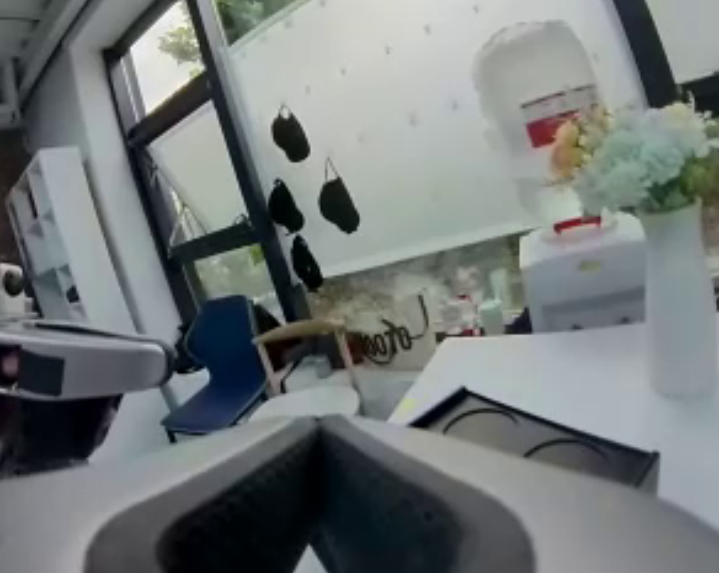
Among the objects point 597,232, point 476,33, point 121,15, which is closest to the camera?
point 597,232

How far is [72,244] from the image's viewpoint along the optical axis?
170.0cm

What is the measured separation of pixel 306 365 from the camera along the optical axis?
1765 millimetres

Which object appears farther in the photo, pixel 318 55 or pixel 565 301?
pixel 318 55

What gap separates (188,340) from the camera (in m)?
1.711

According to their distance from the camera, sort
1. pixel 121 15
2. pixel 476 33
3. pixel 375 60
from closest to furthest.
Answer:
pixel 476 33
pixel 375 60
pixel 121 15

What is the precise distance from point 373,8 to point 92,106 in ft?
6.065

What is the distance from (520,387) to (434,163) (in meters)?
1.069

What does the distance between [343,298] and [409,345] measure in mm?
504

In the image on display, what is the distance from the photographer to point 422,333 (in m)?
1.457

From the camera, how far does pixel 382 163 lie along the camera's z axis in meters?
1.495

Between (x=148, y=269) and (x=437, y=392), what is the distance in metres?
2.096

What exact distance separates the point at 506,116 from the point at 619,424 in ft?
2.127

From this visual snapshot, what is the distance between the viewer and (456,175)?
1397 mm

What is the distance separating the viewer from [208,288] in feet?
7.501

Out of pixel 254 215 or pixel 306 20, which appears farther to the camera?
pixel 254 215

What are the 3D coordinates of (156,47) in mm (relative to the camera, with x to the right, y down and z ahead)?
(-1249, -1468, 1792)

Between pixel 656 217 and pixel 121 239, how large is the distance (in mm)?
2397

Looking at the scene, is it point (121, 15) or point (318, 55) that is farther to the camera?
point (121, 15)

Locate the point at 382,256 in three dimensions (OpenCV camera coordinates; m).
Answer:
(0.106, -0.130, 1.648)

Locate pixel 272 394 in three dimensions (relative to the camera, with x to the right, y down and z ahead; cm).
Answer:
(-38.1, 49.0, 161.7)

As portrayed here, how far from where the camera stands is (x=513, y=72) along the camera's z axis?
0.700m

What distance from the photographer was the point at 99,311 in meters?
1.809
